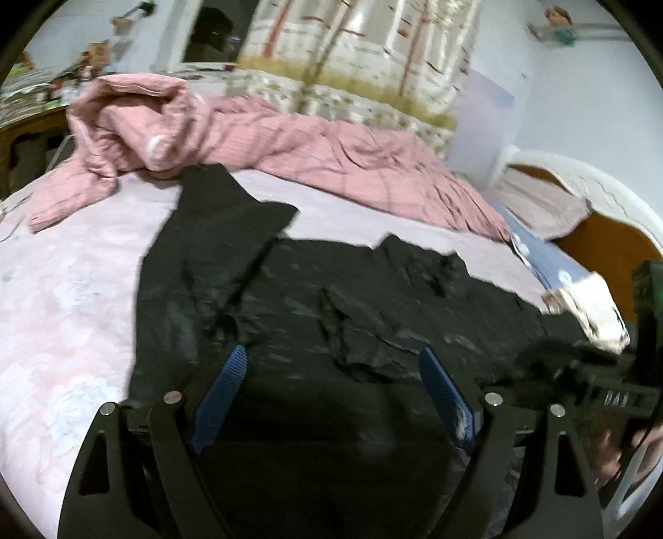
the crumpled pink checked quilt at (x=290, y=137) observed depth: 61.8 cm
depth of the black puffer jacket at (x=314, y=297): 25.4 cm
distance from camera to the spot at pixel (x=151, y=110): 32.6 cm
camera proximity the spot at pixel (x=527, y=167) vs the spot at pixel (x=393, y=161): the spot at pixel (x=393, y=161)
